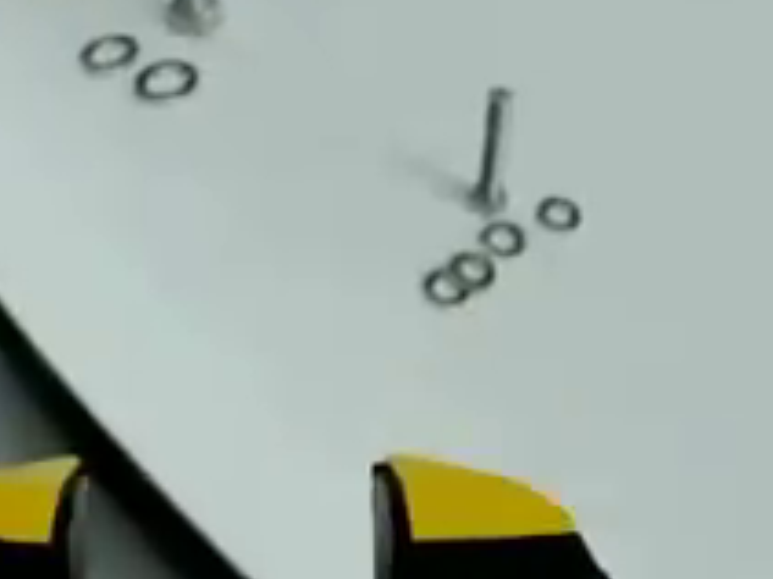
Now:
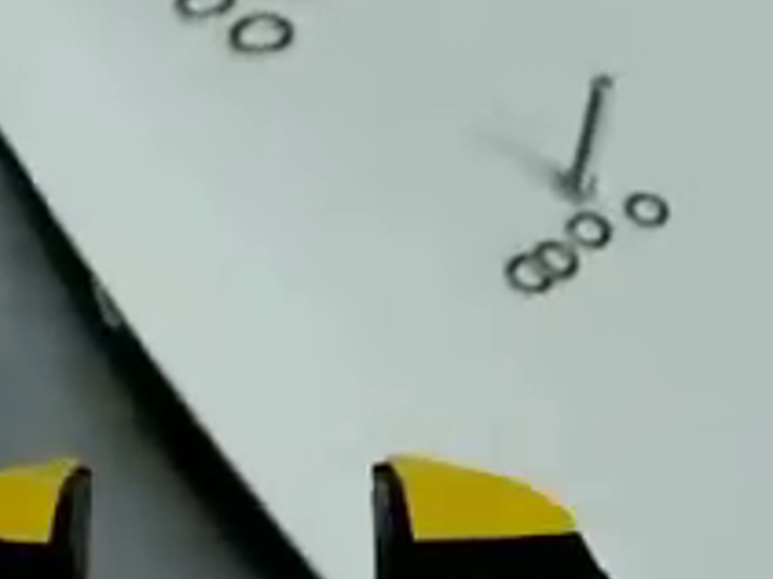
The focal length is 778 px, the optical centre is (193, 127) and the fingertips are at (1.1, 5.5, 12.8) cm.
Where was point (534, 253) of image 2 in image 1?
[449, 267]
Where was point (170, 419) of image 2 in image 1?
[117, 472]
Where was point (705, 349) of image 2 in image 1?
[631, 344]
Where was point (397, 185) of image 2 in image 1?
[308, 217]
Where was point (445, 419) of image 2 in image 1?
[393, 435]
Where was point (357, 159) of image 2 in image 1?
[267, 195]
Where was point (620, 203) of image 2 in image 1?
[532, 210]
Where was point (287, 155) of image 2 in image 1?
[199, 198]
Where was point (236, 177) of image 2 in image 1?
[150, 225]
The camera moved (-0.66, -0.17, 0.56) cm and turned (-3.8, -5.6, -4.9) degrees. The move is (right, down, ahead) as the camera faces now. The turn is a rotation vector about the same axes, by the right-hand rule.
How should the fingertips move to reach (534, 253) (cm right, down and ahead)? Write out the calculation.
In image 1: (449, 267)
Lens distortion: too large to triangulate
Estimated depth: about 28.0 cm
Right of the camera: about 13.3 cm
Down from the camera: about 4.9 cm
Offset = (right, down, depth) - fingertips = (13.3, 4.9, 28.0) - (1.1, 5.5, 12.8) = (12.2, -0.6, 15.2) cm
Between the fingers? no
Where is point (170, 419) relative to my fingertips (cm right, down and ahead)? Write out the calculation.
In image 1: (117, 472)
Lens distortion: too large to triangulate
Estimated depth: about 27.7 cm
Right of the camera: about -0.9 cm
Down from the camera: about 11.0 cm
Offset = (right, down, depth) - fingertips = (-0.9, 11.0, 27.7) - (1.1, 5.5, 12.8) = (-2.0, 5.5, 14.9) cm
Between the fingers? no
